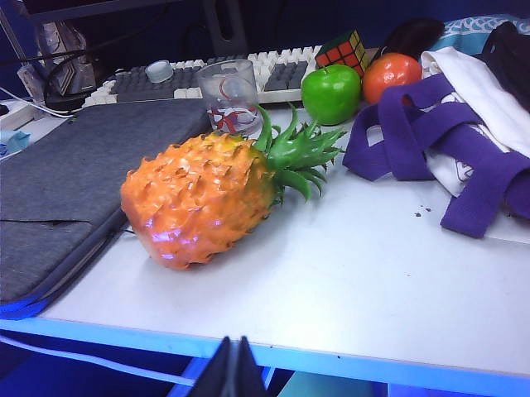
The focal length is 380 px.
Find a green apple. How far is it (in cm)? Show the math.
Pixel: (332, 93)
Edges: (331, 64), (331, 125)
Size in the image = 125 − 64 = 61 px
Actual size ≈ 7.9 cm
Depth = focal length × actual size / size in the image = 380 × 7.9 / 61 = 49.2 cm
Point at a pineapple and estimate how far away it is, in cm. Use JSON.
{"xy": [202, 199], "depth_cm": 29.1}
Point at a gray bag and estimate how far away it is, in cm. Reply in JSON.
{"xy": [66, 190], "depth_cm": 44.9}
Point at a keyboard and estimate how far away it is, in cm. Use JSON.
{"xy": [186, 79], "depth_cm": 66.6}
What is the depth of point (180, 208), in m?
0.288
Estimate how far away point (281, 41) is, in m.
0.696
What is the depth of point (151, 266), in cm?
34.3
